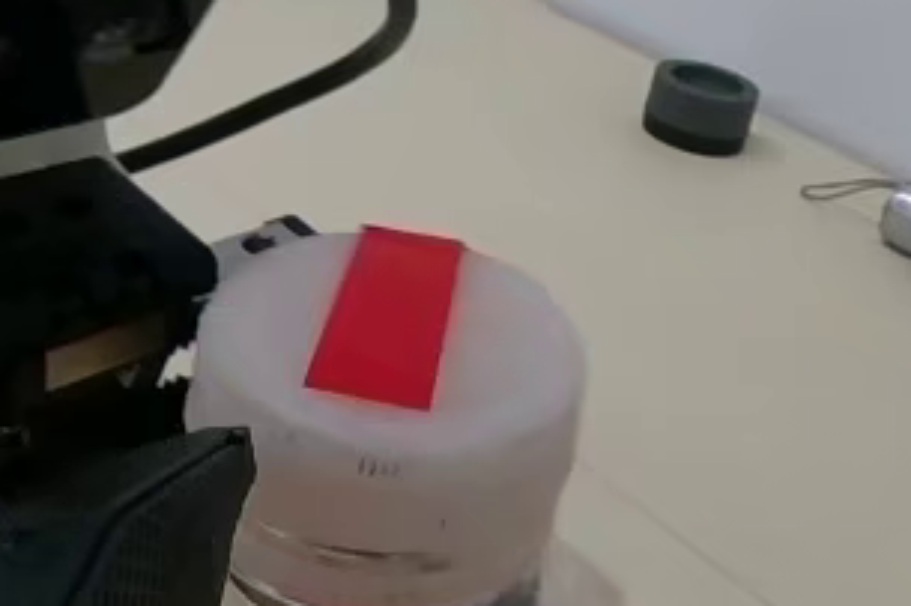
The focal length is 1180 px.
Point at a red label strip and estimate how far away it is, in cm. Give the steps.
Pixel: (383, 335)
Opposite edges: (333, 304), (447, 328)
Apparent size = √((447 - 333)² + (328 - 304)²) = 116 px
Actual size ≈ 1.3 cm
Distance = focal length · actual size / apparent size = 1180 · 1.3 / 116 = 13.2 cm
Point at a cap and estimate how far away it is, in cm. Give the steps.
Pixel: (389, 517)
Opposite edges: (190, 406), (571, 464)
Apparent size = √((571 - 190)² + (464 - 406)²) = 385 px
Actual size ≈ 4.1 cm
Distance = focal length · actual size / apparent size = 1180 · 4.1 / 385 = 12.6 cm
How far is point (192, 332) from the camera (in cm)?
17.6
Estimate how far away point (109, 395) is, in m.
0.172
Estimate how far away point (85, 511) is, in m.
0.077
